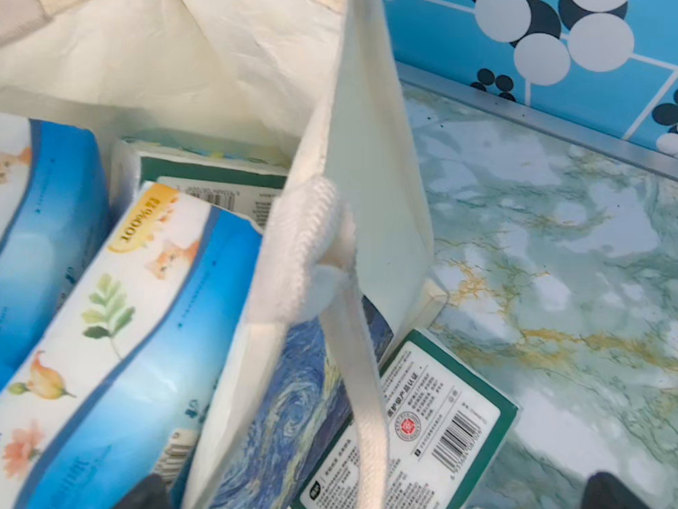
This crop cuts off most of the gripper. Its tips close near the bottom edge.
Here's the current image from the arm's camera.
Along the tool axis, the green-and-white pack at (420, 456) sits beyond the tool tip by 14.3cm.
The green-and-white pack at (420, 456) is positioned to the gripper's right.
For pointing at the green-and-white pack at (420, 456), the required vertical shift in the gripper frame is down.
